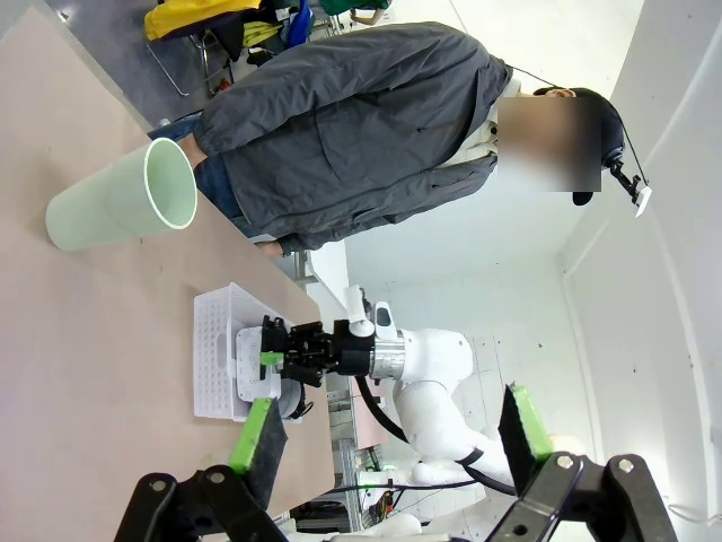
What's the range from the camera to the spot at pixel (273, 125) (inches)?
25.8 inches.
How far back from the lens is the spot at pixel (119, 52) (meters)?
1.510 meters.
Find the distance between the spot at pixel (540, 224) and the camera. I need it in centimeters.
341.4 centimeters.
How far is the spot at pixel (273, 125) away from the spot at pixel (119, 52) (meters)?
1.647 meters.
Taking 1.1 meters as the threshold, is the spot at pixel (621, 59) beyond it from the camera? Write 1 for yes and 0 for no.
1
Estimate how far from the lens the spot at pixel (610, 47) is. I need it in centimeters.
205.0 centimeters.
